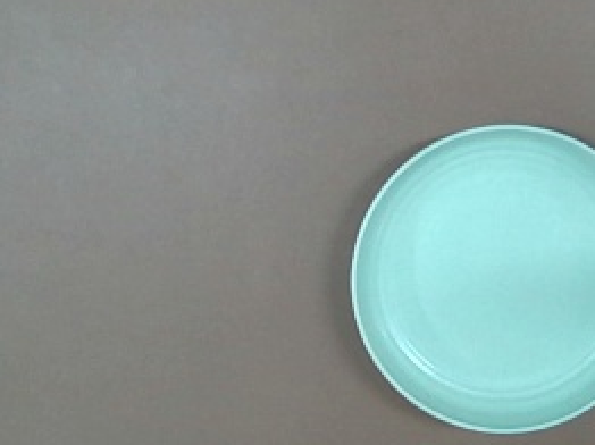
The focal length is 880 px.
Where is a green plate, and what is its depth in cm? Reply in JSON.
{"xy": [507, 250], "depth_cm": 58.0}
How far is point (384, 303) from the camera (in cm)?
57.8
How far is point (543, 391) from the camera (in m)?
0.58
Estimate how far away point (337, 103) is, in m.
0.58
